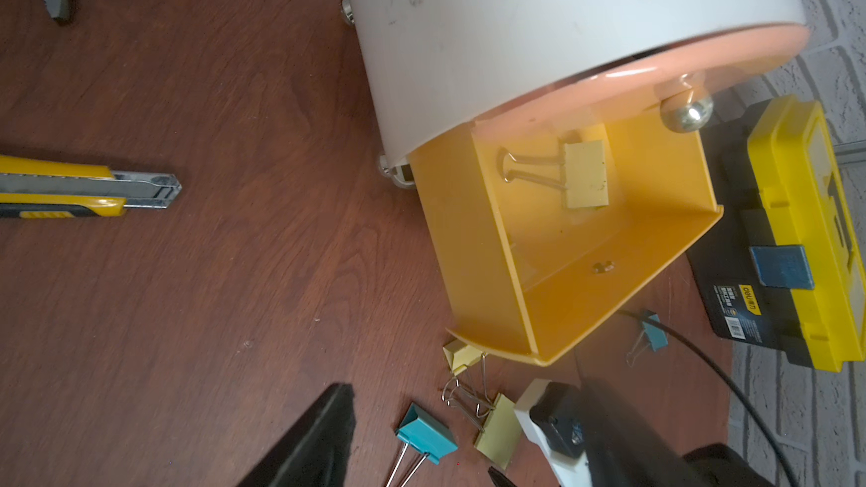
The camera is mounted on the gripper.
In this wrist-cam shot, is the binder clip near (586, 177) on the left or the right side of the fingers?
right
Along the gripper's forward direction, how far do the fingertips have left to the binder clip near (586, 177)?
around 0.178m
